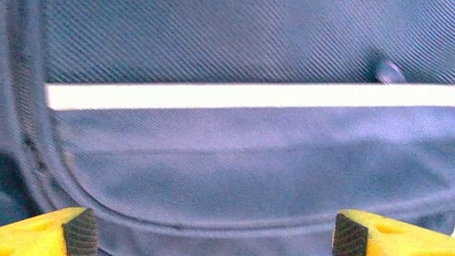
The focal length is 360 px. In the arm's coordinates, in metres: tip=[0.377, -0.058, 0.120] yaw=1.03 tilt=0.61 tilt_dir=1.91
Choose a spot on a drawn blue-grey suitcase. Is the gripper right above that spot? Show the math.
Drawn blue-grey suitcase: at (214, 61)
Spot straight below the gripper: (150, 173)
Gap right in the image ≈ 0.027 m
Gap up in the image ≈ 0.049 m
Image right, in the arm's axes = (cos(yaw), sin(yaw)) = (cos(1.03), sin(1.03)) = (0.515, 0.857)
Image up, in the arm's axes = (-sin(yaw), cos(yaw)) = (-0.857, 0.515)
Move = gap right × image right + gap up × image up = 0.027 × (0.515, 0.857) + 0.049 × (-0.857, 0.515) = (-0.028, 0.048) m
Goal = tip + move = (0.377, -0.058) + (-0.028, 0.048) = (0.349, -0.010) m
Length of the move = √((-0.028)² + 0.048²) = 0.056 m
Lined up (within 0.02 m)? 0.056 ≥ 0.02, so no
